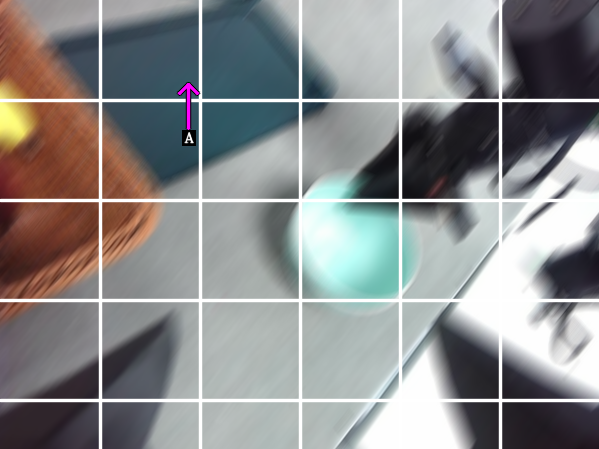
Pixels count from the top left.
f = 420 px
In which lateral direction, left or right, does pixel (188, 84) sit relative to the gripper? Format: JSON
{"result": "left"}
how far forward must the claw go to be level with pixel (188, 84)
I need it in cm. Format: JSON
{"result_cm": 33.5}
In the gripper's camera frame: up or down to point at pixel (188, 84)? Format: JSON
{"result": "up"}
